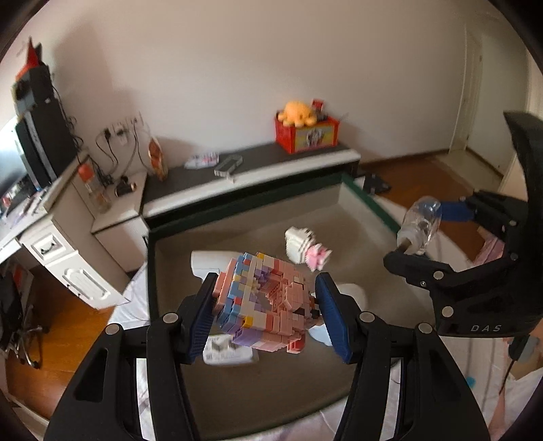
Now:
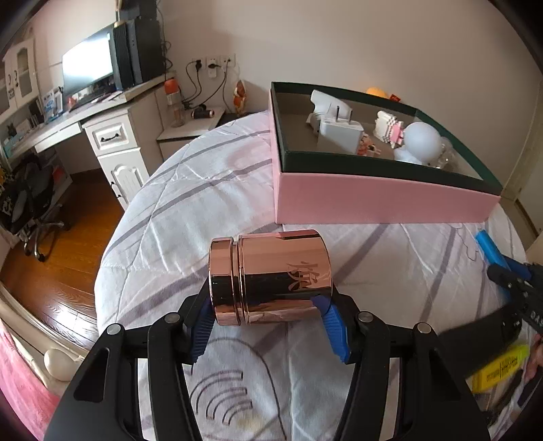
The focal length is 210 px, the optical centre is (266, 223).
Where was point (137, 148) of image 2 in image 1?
[76, 251]
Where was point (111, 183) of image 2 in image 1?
[67, 286]
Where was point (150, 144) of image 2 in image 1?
[87, 239]
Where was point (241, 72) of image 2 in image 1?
[151, 129]
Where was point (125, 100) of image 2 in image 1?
[45, 211]
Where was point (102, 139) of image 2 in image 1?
[42, 250]
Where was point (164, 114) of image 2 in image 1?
[88, 201]
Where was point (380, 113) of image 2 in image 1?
[288, 234]
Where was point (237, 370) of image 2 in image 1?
out of view
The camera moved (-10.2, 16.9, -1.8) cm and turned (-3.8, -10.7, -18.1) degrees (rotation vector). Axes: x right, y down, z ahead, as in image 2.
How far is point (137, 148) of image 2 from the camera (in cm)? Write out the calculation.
Match in image 1: (76, 251)
Lens distortion: too large to triangulate
Estimated depth ~ 74.7 cm
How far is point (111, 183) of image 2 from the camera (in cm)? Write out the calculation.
Match in image 1: (67, 286)
Lens distortion: too large to triangulate
Estimated depth ~ 87.2 cm
